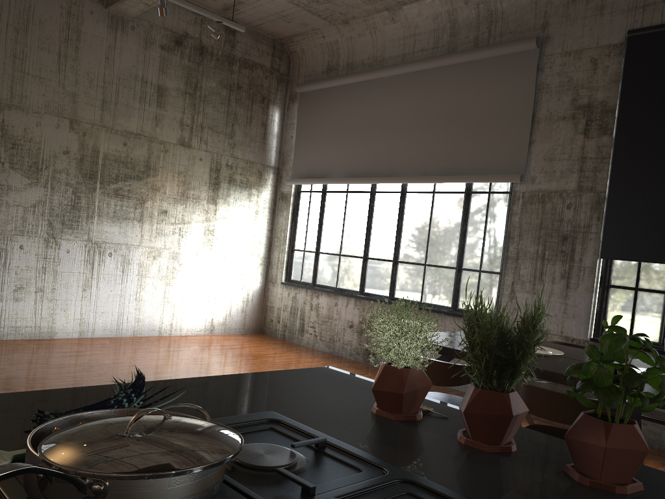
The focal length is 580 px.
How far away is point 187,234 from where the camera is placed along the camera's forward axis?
9.33 metres

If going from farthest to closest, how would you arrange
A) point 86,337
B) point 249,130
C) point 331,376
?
point 249,130, point 86,337, point 331,376

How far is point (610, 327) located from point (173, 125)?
8.79 m

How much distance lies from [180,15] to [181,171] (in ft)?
7.80

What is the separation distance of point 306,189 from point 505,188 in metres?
3.86

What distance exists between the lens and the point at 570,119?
22.1ft

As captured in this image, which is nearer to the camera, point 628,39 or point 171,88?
point 628,39

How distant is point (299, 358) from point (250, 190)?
327 centimetres

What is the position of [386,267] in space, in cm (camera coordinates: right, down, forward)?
(81, -1, 872)

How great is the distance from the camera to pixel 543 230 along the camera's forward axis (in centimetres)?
688

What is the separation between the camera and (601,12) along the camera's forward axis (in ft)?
21.5

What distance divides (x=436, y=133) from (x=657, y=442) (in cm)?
464

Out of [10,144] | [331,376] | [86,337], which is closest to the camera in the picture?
[331,376]

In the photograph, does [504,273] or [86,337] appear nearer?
[504,273]

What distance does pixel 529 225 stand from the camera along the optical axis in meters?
7.01

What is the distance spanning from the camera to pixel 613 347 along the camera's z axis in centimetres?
99

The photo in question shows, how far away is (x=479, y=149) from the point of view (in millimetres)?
7530

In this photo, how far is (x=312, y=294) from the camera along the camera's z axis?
382 inches

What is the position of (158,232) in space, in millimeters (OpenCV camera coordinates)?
(-2709, -558, 8975)

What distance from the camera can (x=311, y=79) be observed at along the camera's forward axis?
33.0 feet

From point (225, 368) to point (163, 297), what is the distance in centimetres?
237

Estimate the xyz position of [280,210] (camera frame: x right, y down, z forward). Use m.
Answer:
(-0.94, -1.05, 10.44)
